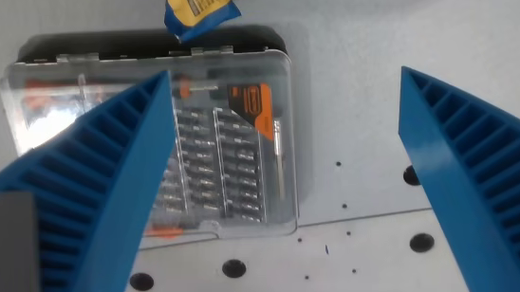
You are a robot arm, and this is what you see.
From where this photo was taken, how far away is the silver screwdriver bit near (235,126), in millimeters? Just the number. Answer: 353
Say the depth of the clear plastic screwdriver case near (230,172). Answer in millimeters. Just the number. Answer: 368
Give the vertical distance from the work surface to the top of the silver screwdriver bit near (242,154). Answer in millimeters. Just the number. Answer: 24
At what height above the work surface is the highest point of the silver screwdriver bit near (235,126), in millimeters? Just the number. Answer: 24
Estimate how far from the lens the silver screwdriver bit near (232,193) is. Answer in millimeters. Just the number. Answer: 374
